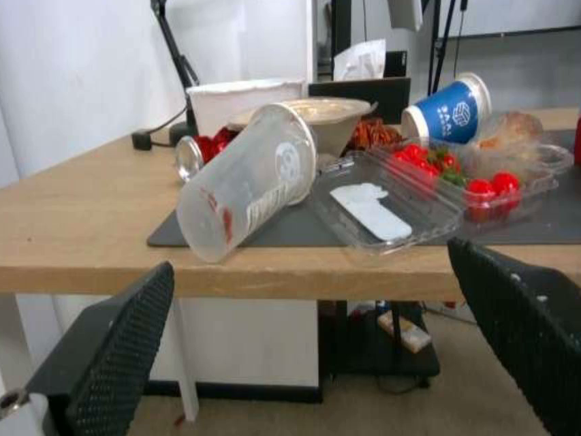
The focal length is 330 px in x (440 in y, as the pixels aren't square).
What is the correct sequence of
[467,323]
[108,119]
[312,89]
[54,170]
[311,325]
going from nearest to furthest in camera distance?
1. [54,170]
2. [312,89]
3. [108,119]
4. [311,325]
5. [467,323]

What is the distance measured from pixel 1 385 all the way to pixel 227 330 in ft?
2.182

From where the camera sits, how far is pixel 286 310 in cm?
102.1

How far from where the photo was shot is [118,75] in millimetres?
867

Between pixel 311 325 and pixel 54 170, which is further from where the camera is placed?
pixel 311 325

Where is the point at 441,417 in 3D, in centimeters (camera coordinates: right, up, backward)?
(48.0, -47.7, -104.5)

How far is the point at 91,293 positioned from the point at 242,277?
13.8 centimetres

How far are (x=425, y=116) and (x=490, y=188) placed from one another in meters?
0.201

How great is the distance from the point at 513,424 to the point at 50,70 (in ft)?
5.102

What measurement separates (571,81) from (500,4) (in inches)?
35.89

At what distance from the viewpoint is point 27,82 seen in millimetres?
889

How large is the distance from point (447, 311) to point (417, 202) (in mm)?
1281

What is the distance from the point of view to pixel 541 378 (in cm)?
7.9

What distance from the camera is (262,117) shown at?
333 millimetres

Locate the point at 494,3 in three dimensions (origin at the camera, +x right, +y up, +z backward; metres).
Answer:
(1.378, 1.086, -2.292)

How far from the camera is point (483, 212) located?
0.977ft

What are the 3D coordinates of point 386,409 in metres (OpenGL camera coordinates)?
(0.316, -0.471, -1.074)

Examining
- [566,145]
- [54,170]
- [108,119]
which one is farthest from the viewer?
[108,119]

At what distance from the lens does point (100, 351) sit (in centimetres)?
7.5

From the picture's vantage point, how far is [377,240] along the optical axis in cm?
29.1

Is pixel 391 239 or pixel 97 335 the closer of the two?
pixel 97 335

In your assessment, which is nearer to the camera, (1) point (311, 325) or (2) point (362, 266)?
(2) point (362, 266)

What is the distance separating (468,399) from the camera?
1093 mm
